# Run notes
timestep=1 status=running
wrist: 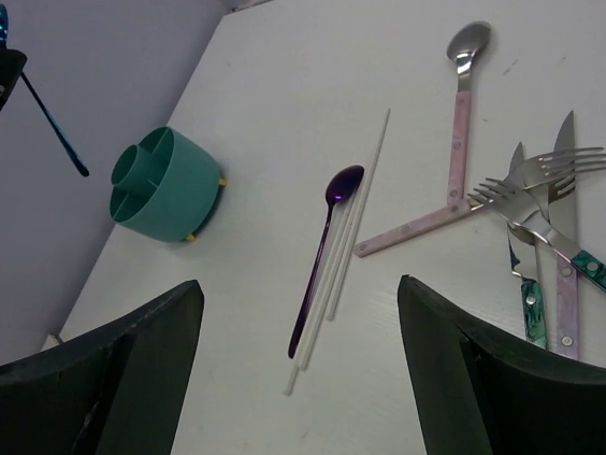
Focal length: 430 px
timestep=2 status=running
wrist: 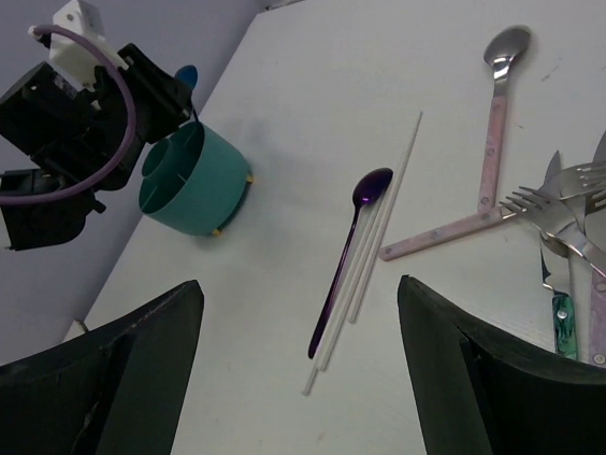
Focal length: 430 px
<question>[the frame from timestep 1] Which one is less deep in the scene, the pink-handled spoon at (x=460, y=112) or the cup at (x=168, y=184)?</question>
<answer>pink-handled spoon</answer>
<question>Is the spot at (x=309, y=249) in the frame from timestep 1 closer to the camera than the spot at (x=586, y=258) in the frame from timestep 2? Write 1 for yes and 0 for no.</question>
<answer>0</answer>
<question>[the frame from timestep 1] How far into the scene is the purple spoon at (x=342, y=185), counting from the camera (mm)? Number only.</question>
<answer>435</answer>
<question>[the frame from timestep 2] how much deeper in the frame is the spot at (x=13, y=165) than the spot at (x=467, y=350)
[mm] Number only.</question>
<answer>620</answer>
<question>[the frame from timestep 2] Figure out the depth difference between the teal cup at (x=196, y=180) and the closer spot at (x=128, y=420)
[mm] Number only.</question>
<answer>439</answer>
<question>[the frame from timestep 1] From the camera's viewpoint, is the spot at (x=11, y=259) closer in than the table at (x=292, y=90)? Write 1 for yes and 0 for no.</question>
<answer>0</answer>
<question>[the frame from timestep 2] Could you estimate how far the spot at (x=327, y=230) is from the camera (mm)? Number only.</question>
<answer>464</answer>
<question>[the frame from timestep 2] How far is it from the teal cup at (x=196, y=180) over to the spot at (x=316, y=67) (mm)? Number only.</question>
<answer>257</answer>
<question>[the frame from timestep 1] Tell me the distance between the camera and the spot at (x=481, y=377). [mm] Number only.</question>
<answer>76</answer>
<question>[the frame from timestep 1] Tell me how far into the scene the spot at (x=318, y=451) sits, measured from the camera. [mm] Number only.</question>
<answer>348</answer>
